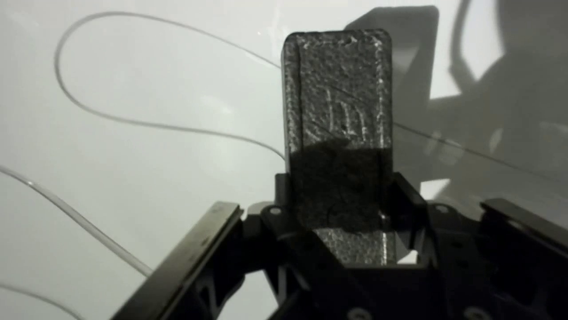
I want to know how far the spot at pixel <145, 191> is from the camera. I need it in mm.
272 mm.

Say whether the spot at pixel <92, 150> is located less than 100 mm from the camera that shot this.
No.

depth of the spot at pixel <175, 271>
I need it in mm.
90 mm.

